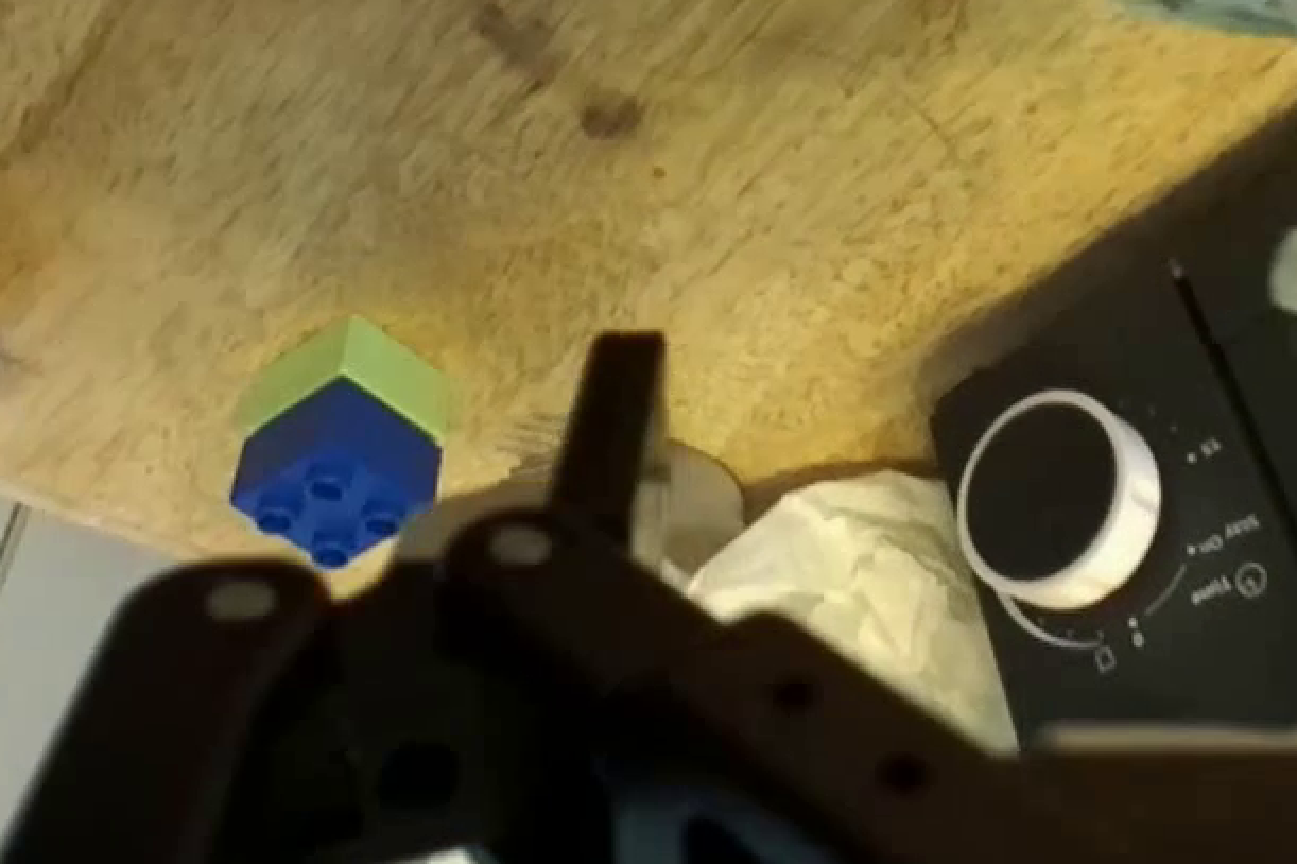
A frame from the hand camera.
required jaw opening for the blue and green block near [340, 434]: 5 centimeters.
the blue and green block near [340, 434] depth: 35 centimeters.
